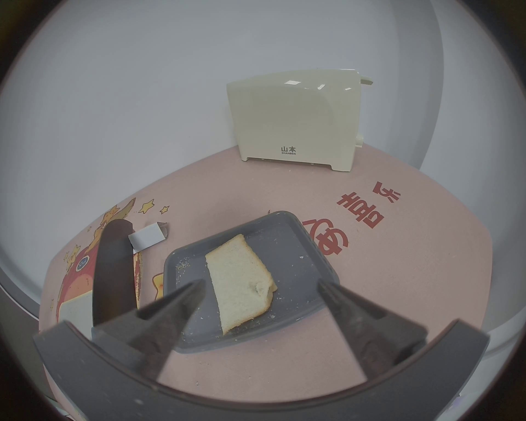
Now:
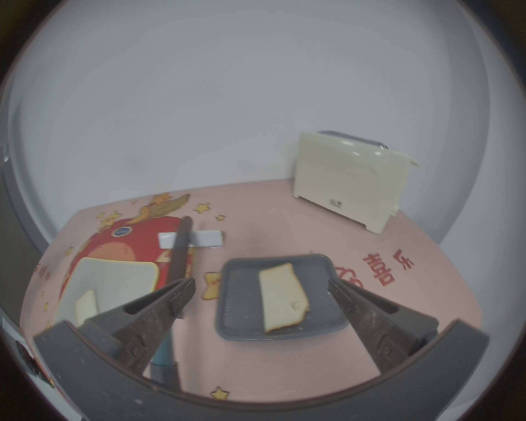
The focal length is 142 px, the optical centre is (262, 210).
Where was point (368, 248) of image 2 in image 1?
[341, 189]
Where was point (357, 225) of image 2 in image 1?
[320, 168]
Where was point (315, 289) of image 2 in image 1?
[282, 258]
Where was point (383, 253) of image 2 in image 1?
[360, 191]
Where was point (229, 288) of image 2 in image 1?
[178, 287]
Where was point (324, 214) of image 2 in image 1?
[279, 168]
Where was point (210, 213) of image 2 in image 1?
[154, 209]
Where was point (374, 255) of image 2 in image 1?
[350, 195]
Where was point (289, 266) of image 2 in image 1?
[240, 237]
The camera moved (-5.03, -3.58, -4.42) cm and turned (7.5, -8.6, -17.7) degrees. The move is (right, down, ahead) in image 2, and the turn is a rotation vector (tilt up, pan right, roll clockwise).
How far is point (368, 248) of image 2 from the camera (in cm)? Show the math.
Match in image 1: (341, 189)
Lens distortion: too large to triangulate
Depth ≈ 22.2 cm
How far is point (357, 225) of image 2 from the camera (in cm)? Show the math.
Match in image 1: (320, 168)
Lens distortion: too large to triangulate
Depth ≈ 27.1 cm
